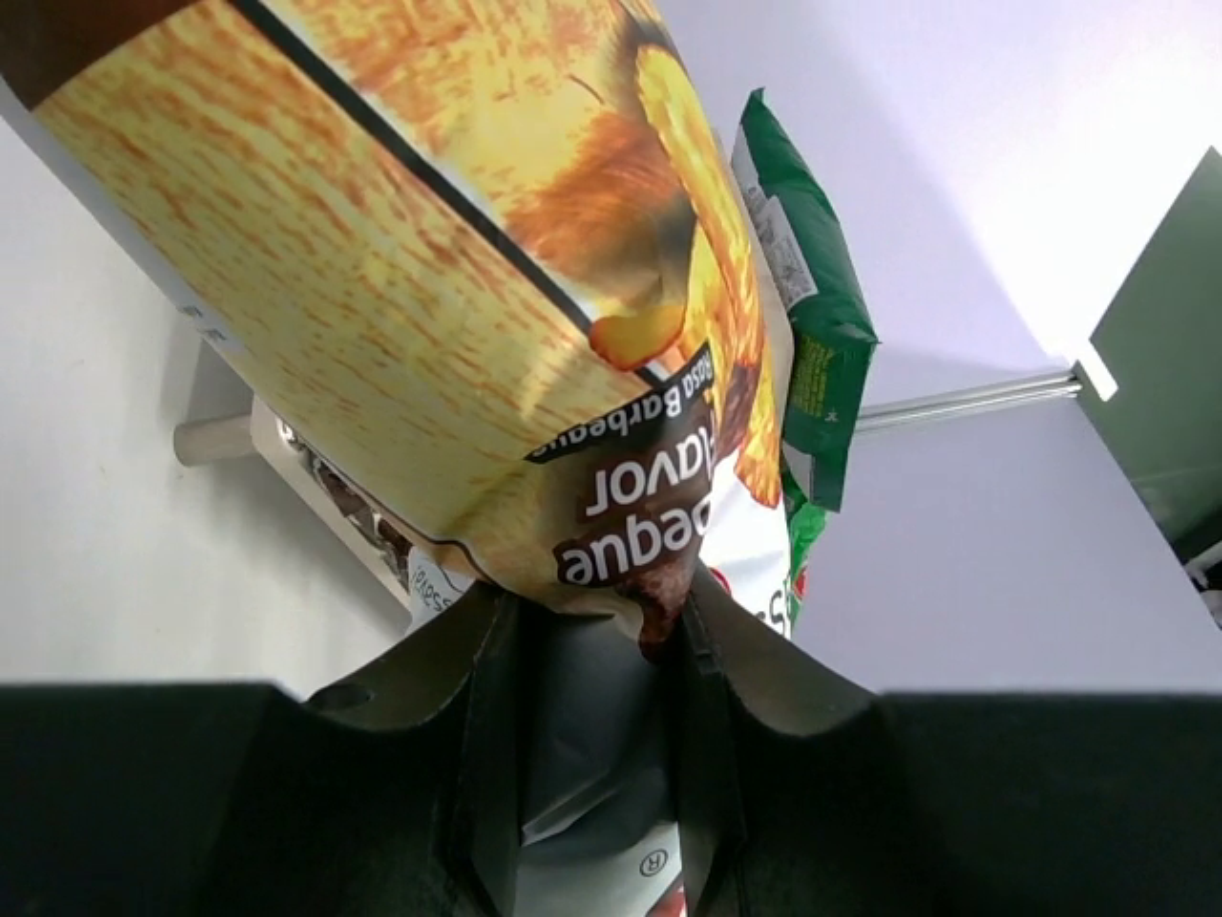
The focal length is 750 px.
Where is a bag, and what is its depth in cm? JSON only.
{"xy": [795, 220], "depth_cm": 44.5}
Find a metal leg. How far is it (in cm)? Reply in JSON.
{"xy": [201, 440], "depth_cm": 41.5}
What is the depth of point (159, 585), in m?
0.378
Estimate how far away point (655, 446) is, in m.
0.095
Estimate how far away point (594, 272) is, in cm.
8.7
